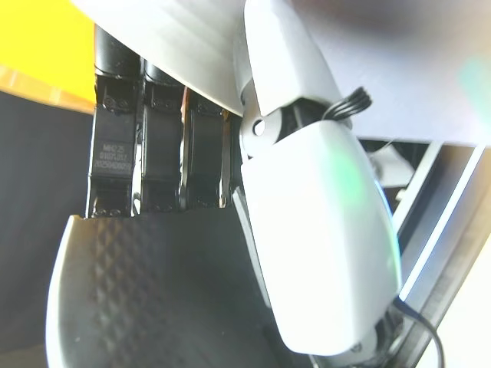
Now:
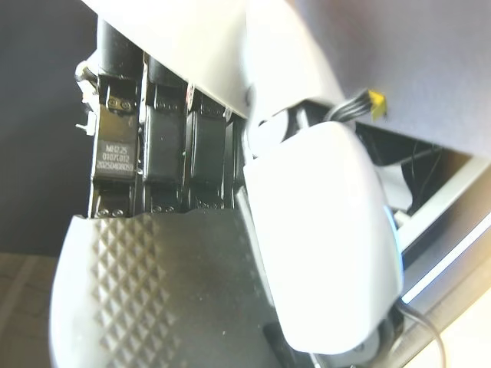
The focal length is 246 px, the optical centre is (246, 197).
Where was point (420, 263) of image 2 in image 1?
[414, 243]
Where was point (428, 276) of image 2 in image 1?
[424, 253]
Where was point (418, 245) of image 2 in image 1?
[407, 226]
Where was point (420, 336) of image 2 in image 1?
[434, 315]
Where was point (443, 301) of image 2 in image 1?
[445, 274]
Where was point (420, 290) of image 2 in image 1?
[421, 269]
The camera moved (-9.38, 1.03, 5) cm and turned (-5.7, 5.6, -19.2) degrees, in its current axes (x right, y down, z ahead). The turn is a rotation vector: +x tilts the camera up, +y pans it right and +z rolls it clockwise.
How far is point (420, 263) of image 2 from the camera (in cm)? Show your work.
Same point in image 1: (414, 243)
Lens distortion: too large to triangulate
Depth ≈ 45.9 cm
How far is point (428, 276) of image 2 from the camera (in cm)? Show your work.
Same point in image 1: (424, 253)
Lens distortion: too large to triangulate
Depth ≈ 44.0 cm
